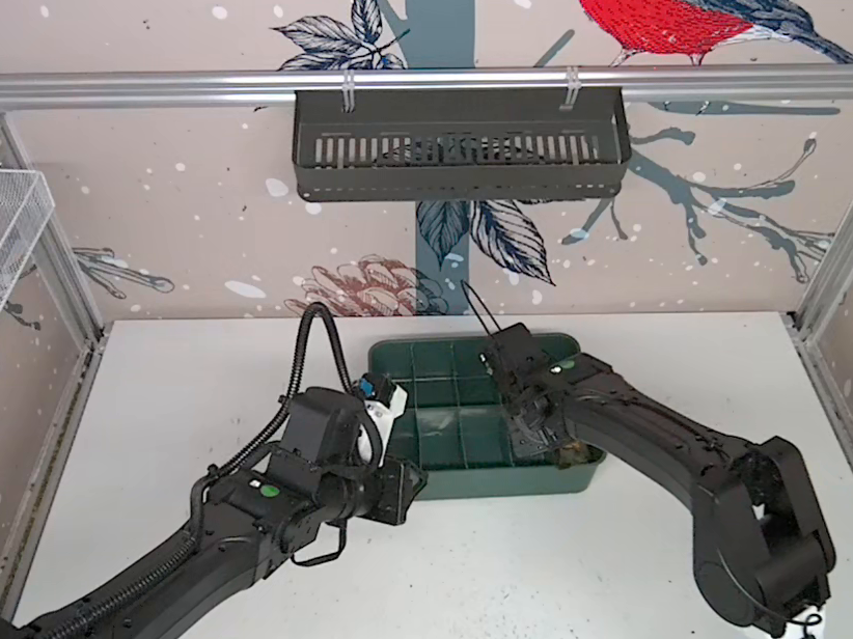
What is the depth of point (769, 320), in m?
1.23
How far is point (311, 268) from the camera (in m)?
1.19
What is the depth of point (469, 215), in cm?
112.9
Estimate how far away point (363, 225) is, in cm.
114.9
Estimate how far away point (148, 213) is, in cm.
110.4
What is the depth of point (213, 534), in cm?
56.1
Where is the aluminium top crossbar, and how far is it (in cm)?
(544, 86), 92.2 cm
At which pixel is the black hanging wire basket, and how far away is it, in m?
(361, 154), 1.068 m
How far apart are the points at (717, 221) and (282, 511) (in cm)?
84.3
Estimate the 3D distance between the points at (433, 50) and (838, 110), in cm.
54.1
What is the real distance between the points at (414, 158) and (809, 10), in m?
0.52
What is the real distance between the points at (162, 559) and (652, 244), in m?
0.91
